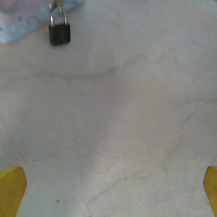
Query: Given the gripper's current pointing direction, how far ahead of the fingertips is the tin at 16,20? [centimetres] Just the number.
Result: 16.1
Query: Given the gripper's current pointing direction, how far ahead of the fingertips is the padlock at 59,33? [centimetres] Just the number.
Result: 21.6
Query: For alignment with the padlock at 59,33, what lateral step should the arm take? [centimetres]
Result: left 8.0
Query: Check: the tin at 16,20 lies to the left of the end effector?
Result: Yes.
